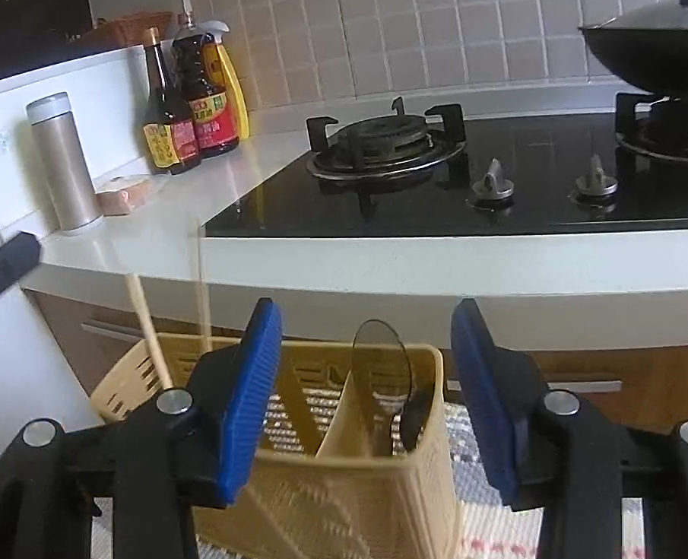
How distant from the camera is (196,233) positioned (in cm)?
51.8

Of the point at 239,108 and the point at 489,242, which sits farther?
the point at 239,108

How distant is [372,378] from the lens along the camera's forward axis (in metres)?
0.24

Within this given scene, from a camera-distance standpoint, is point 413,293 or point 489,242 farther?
point 489,242

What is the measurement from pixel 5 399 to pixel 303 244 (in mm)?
559

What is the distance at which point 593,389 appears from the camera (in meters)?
0.33

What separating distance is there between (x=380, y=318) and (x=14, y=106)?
2.100 feet

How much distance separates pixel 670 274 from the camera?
270 millimetres

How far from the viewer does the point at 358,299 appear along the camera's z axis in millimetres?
350

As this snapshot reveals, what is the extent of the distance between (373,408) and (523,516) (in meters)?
0.14

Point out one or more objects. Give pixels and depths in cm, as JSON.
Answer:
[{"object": "dark round spoon", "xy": [383, 361], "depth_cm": 23.1}, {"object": "black gas hob", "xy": [524, 194], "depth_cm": 42.6}, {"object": "steel flask", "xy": [60, 163], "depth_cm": 56.4}, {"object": "yellow plastic utensil basket", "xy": [341, 513], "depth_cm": 20.2}, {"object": "white counter", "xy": [600, 262], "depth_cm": 30.8}]

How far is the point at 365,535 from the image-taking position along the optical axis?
8.39 inches

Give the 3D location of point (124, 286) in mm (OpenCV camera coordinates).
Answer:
(-235, 14, 465)

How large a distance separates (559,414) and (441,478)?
16.0 cm

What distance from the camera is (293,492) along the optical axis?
199mm

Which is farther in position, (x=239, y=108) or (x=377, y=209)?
(x=239, y=108)

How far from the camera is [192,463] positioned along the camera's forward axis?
7.5 cm

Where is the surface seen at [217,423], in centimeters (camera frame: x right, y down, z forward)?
(-2.4, 2.7, 8.3)
